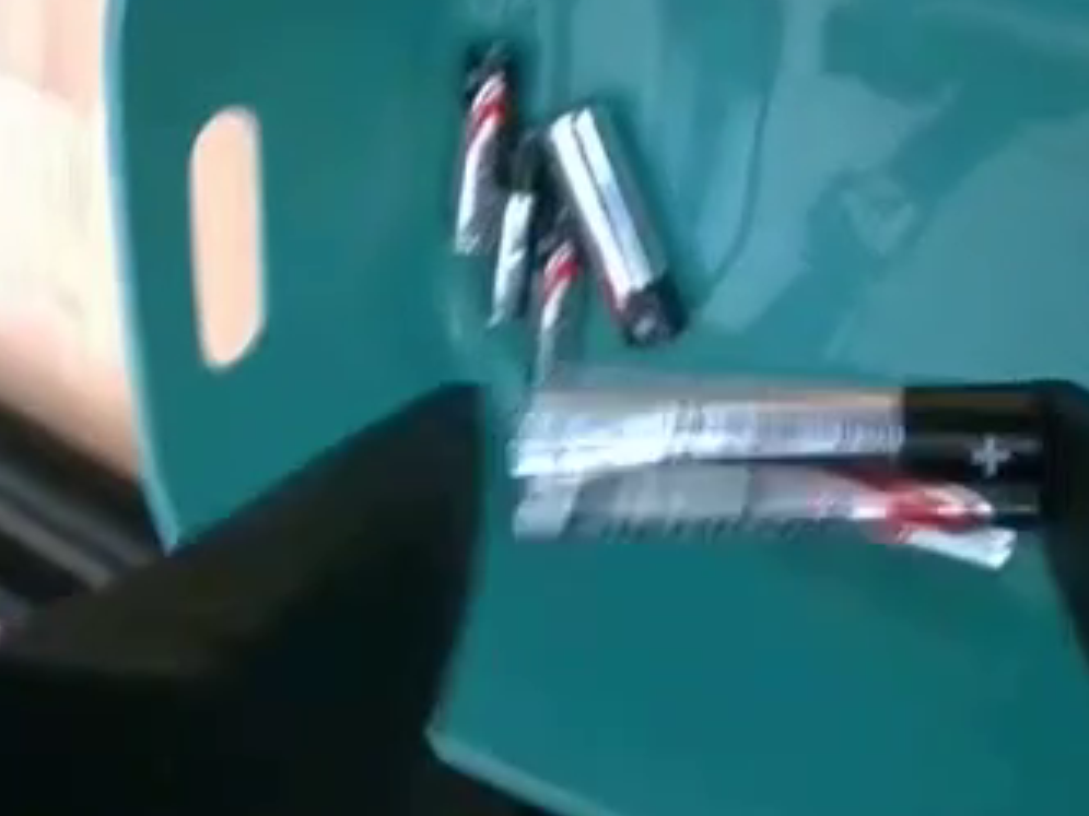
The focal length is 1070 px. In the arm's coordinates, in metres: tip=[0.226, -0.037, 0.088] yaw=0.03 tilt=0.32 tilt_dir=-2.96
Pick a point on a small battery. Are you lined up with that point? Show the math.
Small battery: pixel (588, 162)
Going straight down, the gripper lands at: (757, 440)
Gap right in the image ≈ -0.056 m
Gap up in the image ≈ -0.004 m
Image right, in the arm's axes = (cos(yaw), sin(yaw)) = (cos(0.03), sin(0.03)) = (1.000, 0.030)
Image up, in the arm's axes = (-sin(yaw), cos(yaw)) = (-0.030, 1.000)
Move = gap right * image right + gap up * image up = -0.056 * (1.000, 0.030) + (-0.004) * (-0.030, 1.000) = (-0.056, -0.006) m
Target = tip + move = (0.226, -0.037) + (-0.056, -0.006) = (0.170, -0.043) m
Distance to move = sqrt((-0.056)^2 + (-0.006)^2) = 0.056 m
Lined up (within 0.02 m)? 0.056 >= 0.02, so no
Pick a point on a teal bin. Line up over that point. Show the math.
Teal bin: pixel (988, 145)
Going straight down, the gripper lands at: (757, 440)
Gap right in the image ≈ 0.018 m
Gap up in the image ≈ 0.004 m
Image right, in the arm's axes = (cos(yaw), sin(yaw)) = (cos(0.03), sin(0.03)) = (1.000, 0.030)
Image up, in the arm's axes = (-sin(yaw), cos(yaw)) = (-0.030, 1.000)
Move = gap right * image right + gap up * image up = 0.018 * (1.000, 0.030) + 0.004 * (-0.030, 1.000) = (0.018, 0.005) m
Target = tip + move = (0.226, -0.037) + (0.018, 0.005) = (0.244, -0.032) m
Distance to move = sqrt(0.018^2 + 0.005^2) = 0.019 m
Lined up already (within 0.02 m)? 0.019 < 0.02, so yes
